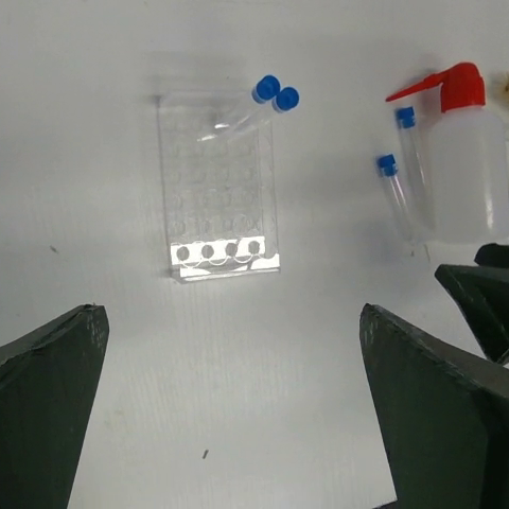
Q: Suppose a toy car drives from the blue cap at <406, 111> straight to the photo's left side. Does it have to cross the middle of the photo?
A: yes
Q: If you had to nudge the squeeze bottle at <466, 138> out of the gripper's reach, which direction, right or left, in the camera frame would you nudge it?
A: right
